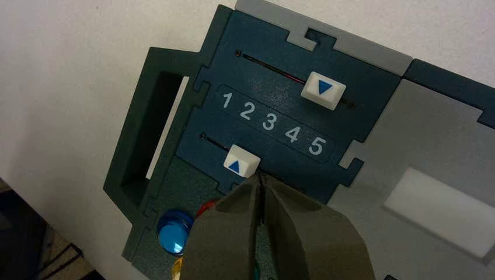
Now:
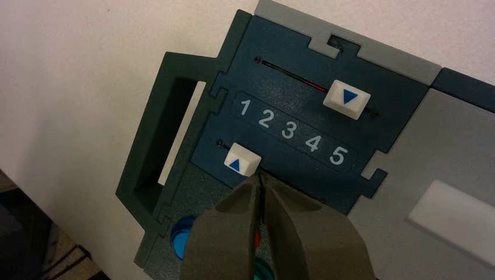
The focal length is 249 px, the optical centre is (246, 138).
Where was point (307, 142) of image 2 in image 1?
[287, 133]
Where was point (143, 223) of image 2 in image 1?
[131, 217]
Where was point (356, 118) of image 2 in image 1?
[332, 108]
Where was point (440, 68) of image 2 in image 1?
[411, 59]
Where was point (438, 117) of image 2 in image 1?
[410, 107]
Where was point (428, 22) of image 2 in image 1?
[408, 17]
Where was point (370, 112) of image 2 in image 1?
[347, 102]
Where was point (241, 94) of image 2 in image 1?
[223, 87]
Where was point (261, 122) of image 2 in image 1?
[242, 115]
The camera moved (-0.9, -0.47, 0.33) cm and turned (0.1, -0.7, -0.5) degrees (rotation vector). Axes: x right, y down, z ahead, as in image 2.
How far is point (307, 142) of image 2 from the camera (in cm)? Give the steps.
Same point in image 1: (287, 133)
Lens distortion: small
With the camera's turn undone = (287, 133) rotated by (-0.1, 0.7, 0.5) degrees = (290, 134)
Disparity in x = 290 - 307 = -17 px
Pixels from centre = 290 - 246 = 44 px
Depth = (focal length * move right - pixels from centre * move ahead) / disparity = (249 * (-0.9) - 44 * 0.33) / (-17) = (-224.1 - 14.52) / (-17) = -238.62 / (-17) = 14.0 cm
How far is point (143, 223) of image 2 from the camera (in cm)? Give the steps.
Same point in image 1: (131, 217)
Lens distortion: small
With the camera's turn undone = (131, 217) rotated by (-0.1, 0.7, 0.5) degrees = (134, 216)
Disparity in x = 134 - 143 = -9 px, too small to triangulate
Depth ≈ 18.5 cm
